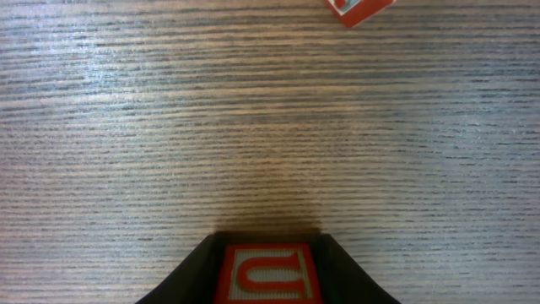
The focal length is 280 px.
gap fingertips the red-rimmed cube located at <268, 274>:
1.4 cm
